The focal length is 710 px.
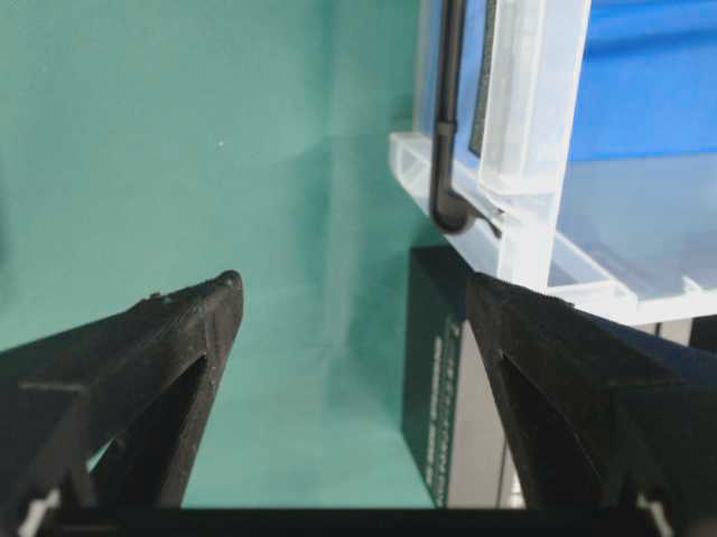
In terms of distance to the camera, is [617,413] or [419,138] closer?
[617,413]

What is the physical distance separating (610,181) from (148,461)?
12.78 inches

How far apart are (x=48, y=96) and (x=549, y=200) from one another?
24.0cm

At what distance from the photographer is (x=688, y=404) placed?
3.52 inches

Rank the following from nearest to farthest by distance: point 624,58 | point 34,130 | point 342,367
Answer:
point 34,130
point 624,58
point 342,367

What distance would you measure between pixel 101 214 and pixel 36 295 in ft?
0.19

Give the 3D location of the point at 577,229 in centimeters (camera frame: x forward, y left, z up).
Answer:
(33.7, -10.9, 1.6)

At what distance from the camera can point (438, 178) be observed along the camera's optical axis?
0.31 m

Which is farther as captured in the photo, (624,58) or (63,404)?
(624,58)

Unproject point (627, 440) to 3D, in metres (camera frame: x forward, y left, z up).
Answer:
(0.088, -0.035, -0.022)

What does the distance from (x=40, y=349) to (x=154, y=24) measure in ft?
0.88

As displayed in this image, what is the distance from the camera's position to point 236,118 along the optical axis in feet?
1.21

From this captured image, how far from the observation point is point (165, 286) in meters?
0.40

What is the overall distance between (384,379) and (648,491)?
0.39m

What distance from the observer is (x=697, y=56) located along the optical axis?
39.8cm

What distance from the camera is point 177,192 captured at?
0.38m

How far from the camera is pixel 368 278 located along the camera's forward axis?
0.43m

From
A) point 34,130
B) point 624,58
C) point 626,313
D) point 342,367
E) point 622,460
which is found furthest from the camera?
point 342,367

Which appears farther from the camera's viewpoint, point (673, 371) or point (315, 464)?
point (315, 464)

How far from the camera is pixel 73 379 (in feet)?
0.32

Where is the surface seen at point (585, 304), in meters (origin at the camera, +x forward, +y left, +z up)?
(0.276, -0.092, -0.016)

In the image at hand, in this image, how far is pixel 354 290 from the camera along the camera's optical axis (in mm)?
434

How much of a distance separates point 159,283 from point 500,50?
240mm
